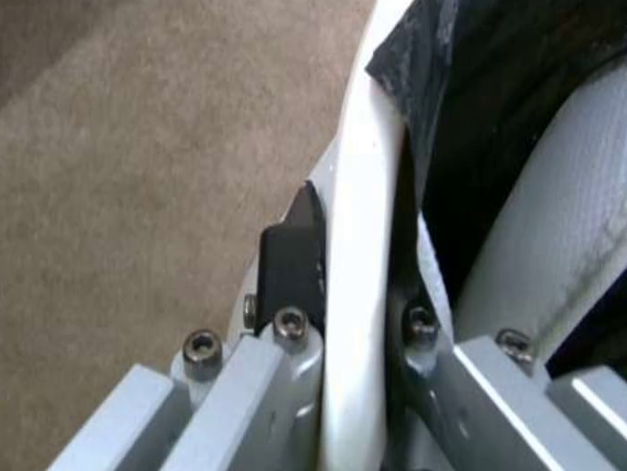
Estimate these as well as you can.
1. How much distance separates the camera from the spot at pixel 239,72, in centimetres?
56.5 centimetres
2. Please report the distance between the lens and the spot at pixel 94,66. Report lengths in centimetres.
50.7 centimetres
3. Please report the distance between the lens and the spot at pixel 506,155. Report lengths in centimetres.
20.2 centimetres
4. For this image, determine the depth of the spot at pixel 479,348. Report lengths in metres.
0.083 metres
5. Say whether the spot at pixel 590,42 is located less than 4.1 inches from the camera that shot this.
no
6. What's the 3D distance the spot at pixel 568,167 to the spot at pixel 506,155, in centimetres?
3.0 centimetres
